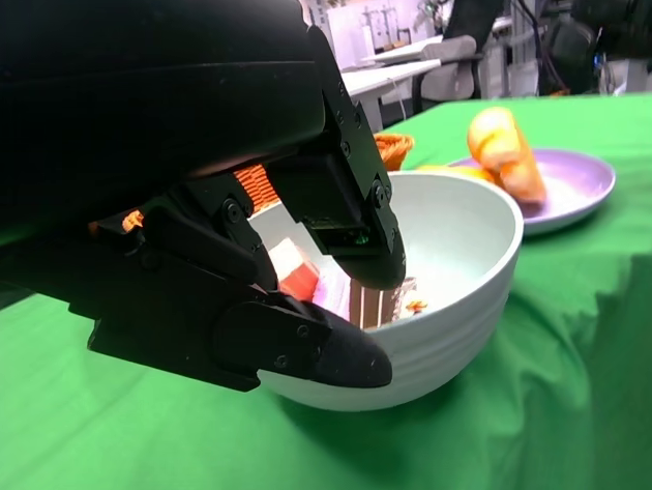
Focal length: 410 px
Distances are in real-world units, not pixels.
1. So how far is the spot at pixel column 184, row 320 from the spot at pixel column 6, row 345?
47.4 cm
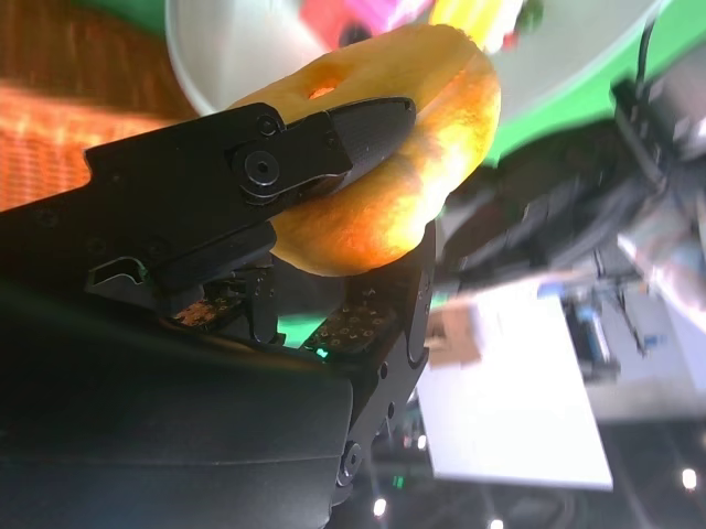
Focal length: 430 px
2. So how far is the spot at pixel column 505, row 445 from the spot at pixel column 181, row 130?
239.9 cm
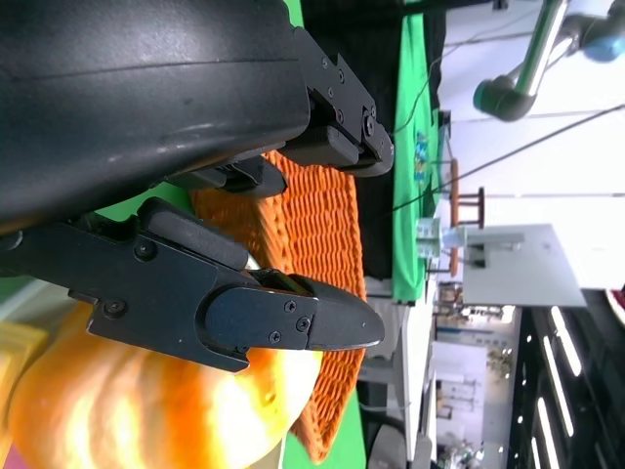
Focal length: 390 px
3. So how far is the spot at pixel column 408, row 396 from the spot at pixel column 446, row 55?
144.8 cm
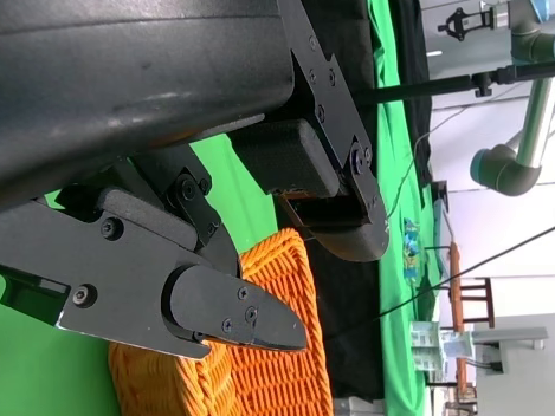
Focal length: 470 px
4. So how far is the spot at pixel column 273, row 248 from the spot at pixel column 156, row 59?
27.4 cm
